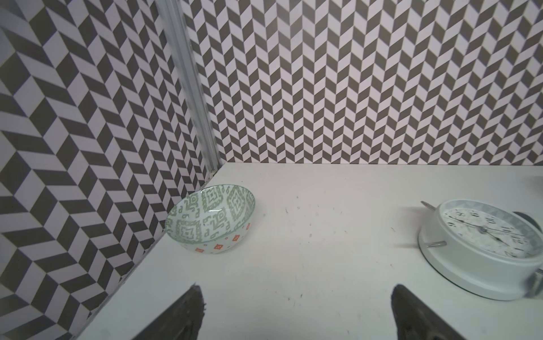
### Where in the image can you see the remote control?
no remote control in this image

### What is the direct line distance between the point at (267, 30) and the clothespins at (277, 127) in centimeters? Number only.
no clothespins in this image

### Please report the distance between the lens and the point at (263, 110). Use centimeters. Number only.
46.5

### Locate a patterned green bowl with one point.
(209, 218)

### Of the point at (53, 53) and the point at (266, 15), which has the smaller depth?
point at (53, 53)

